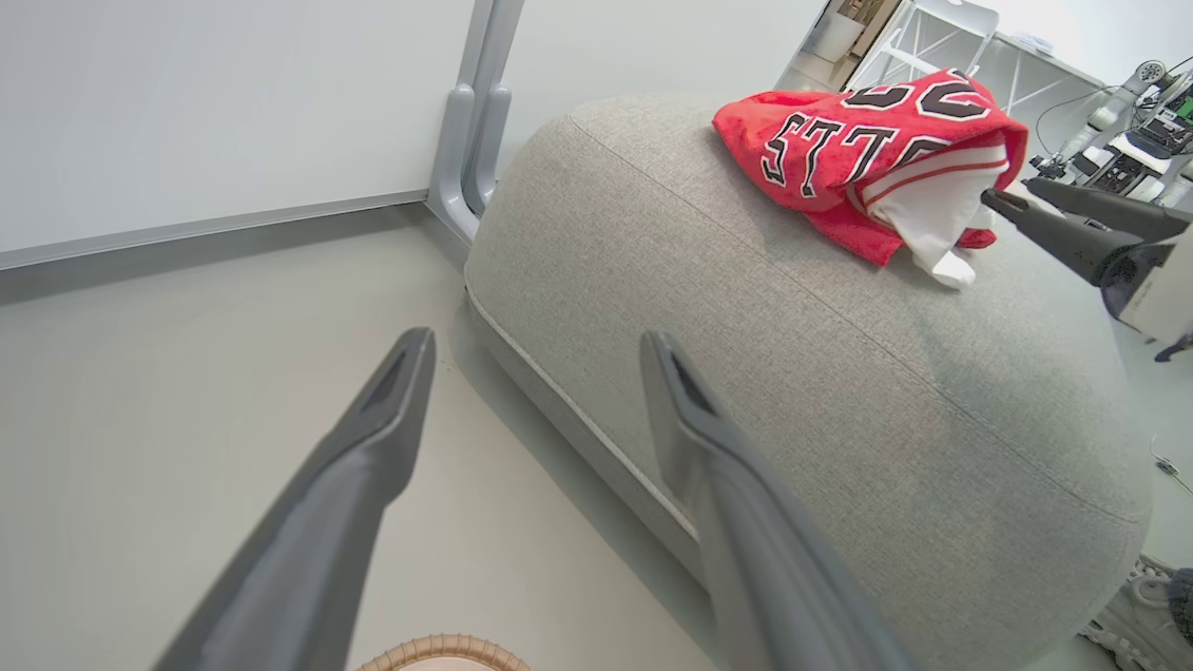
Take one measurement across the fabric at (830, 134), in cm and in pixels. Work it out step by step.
Actual size ~ 19.2 cm
Endpoints: (739, 101), (981, 191)
Size in the image = sqrt((981 - 739)**2 + (191 - 101)**2) = 258 px
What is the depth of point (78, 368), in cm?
48.4
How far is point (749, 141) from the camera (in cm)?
39.5
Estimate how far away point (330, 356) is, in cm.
59.3
